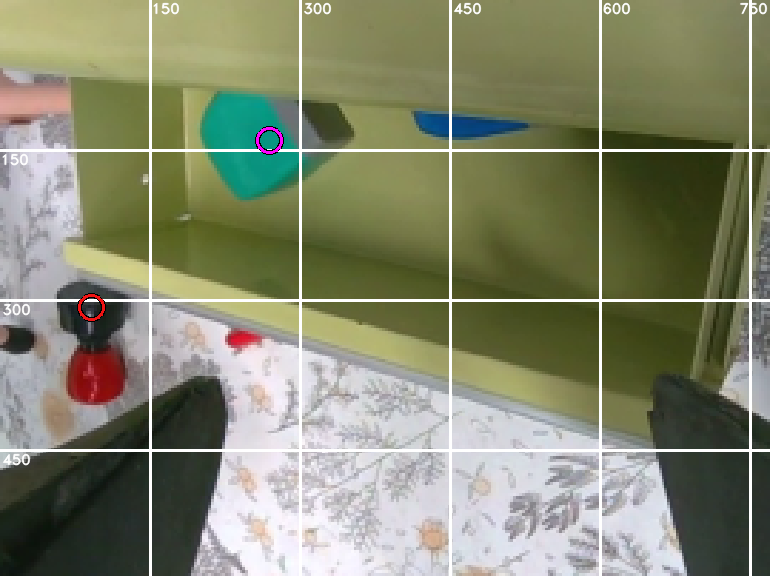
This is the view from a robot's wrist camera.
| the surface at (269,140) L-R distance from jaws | 6 centimeters to the left |
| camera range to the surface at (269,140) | 27 centimeters |
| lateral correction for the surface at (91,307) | left |
